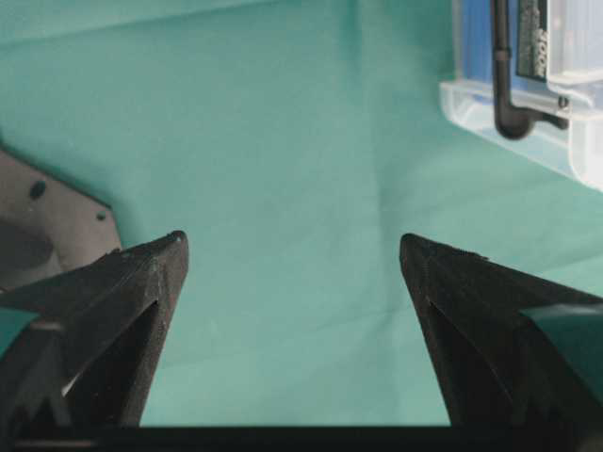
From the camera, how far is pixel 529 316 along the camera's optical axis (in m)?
0.098

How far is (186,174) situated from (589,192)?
321 mm

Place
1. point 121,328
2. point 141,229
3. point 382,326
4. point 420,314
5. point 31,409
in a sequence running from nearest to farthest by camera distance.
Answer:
point 31,409 → point 121,328 → point 420,314 → point 141,229 → point 382,326

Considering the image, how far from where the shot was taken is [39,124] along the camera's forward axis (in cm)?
36.8

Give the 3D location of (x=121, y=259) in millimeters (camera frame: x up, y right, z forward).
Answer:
(-8, -38, 134)

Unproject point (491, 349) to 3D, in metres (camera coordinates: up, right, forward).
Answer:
(-0.023, 0.035, 0.106)

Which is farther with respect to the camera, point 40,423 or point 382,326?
point 382,326

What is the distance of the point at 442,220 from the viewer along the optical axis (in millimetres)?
460

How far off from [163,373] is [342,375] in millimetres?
143

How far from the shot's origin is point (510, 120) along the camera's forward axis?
330 mm

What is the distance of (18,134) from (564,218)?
0.410 meters

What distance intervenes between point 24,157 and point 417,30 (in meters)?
0.268

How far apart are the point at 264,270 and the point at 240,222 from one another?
0.139ft

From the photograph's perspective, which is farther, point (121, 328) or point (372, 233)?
point (372, 233)

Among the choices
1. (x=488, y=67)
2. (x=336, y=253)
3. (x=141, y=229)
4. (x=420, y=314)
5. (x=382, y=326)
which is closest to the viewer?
(x=420, y=314)

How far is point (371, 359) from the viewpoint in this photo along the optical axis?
49.0 cm

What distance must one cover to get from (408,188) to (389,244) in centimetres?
4.5

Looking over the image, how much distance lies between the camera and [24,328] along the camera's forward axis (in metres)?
0.095

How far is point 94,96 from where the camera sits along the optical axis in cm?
37.0

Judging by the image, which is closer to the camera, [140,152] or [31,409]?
[31,409]

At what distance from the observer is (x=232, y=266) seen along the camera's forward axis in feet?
1.416

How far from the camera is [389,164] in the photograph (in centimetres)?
43.3

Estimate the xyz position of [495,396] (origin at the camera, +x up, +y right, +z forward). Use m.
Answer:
(-0.036, 0.042, 0.124)
